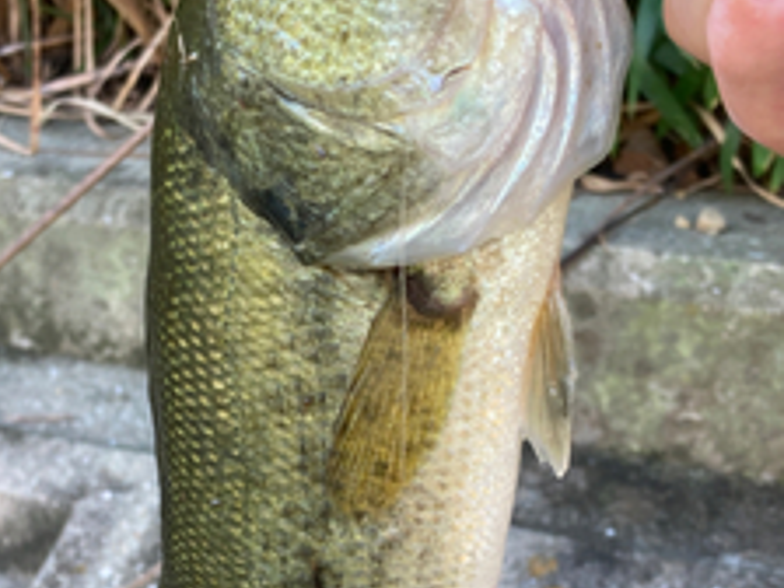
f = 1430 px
What depth does the camera see the pectoral fin at pixel (397, 393) at, in centimetres? A rough figure will do.
Answer: approximately 22cm
What is the real-world size of the pectoral fin at pixel (397, 393) at its longest, in centimetres? A rough figure will do.
Answer: approximately 4cm
